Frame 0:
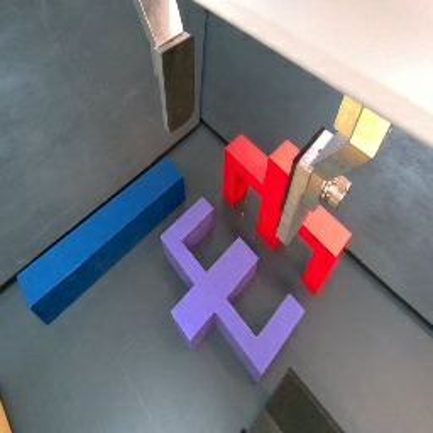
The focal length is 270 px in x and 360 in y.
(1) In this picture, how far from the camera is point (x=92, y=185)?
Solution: ~34.8 cm
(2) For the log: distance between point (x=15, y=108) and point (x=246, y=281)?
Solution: ~30.5 cm
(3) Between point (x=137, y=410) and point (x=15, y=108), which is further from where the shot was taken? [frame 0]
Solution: Point (x=15, y=108)
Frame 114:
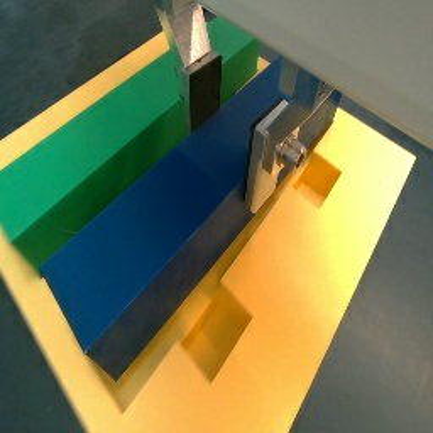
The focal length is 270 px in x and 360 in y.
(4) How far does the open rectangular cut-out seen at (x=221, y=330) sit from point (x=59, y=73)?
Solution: ~26.7 cm
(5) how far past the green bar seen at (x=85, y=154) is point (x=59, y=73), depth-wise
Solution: ~13.4 cm
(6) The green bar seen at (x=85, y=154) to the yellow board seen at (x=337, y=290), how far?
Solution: ~15.1 cm
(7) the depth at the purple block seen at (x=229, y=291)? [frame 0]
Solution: ~27.5 cm
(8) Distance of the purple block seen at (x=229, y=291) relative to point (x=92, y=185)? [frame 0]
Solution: ~21.0 cm
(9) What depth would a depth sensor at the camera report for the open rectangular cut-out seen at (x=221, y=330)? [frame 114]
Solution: ~15.9 cm
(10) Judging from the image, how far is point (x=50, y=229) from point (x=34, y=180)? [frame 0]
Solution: ~4.7 cm
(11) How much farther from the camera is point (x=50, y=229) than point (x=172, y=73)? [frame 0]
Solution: ~18.7 cm
